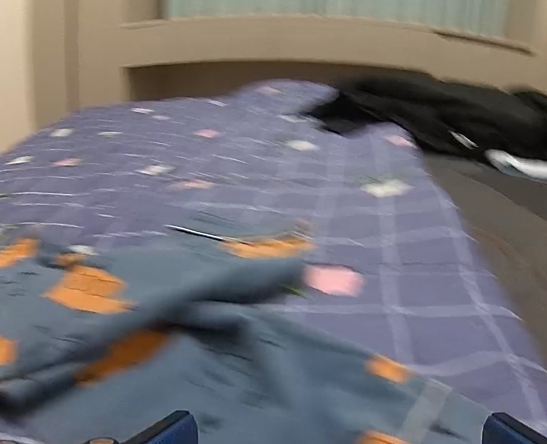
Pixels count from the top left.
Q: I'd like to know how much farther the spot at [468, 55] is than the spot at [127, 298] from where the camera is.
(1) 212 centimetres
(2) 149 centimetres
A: (2) 149 centimetres
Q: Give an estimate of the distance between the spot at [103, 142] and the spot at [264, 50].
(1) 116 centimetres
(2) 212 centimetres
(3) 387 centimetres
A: (1) 116 centimetres
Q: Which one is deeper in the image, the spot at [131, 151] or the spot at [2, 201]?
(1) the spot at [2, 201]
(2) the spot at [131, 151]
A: (2) the spot at [131, 151]
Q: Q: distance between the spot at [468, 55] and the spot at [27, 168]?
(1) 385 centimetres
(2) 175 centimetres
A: (2) 175 centimetres
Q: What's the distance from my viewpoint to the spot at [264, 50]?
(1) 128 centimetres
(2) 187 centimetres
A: (2) 187 centimetres
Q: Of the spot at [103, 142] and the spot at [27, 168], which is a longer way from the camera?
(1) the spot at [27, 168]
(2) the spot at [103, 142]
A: (2) the spot at [103, 142]
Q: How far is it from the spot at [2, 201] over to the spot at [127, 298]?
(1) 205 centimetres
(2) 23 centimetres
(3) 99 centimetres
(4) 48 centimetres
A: (4) 48 centimetres
